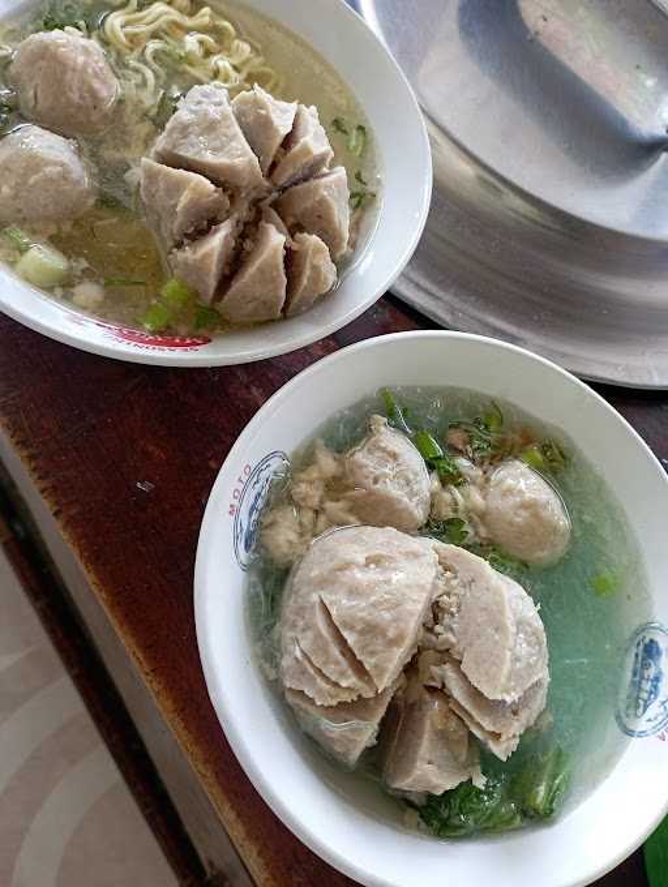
Hey, how wide's the small round meatball seen at 389,480? Answer in centimetres. Digits only.
2.8
depth from camera for the green leafy vegetable seen at 501,800
Answer in centimetres. Digits only.
45.2
What size is the small round meatball seen at 389,480 along its longest edge? Answer in centimetres. Digits only.
4.2
How far away from the viewer does the large sliced meatball seen at 355,612 sit? Answer in centimetres. Digits only.
42.5
The small round meatball seen at 389,480 to the large sliced meatball seen at 355,612, how far? Answer in centimetres. Digits only.
6.3
